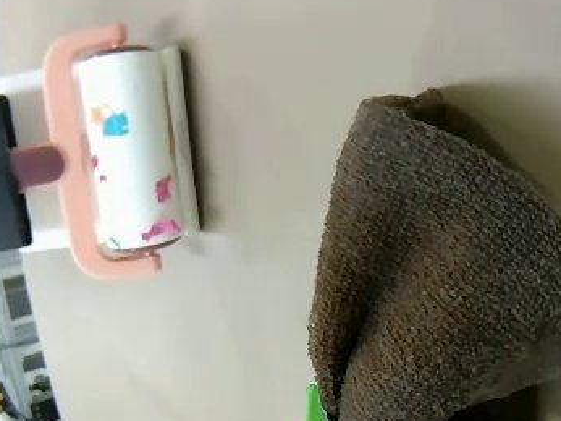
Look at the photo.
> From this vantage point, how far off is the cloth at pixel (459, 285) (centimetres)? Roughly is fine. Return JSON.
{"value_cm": 11}
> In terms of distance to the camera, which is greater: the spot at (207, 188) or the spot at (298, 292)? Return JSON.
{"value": "spot at (207, 188)"}
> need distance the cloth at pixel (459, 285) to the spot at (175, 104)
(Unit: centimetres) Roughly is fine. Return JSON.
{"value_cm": 24}
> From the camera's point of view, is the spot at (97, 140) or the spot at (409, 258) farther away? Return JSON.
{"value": "spot at (97, 140)"}
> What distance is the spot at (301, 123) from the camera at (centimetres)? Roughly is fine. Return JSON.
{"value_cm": 26}
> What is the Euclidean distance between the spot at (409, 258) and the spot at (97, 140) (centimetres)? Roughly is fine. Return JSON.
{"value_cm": 23}
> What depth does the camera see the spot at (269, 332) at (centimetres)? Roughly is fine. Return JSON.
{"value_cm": 31}
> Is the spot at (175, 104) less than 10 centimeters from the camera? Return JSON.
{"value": false}
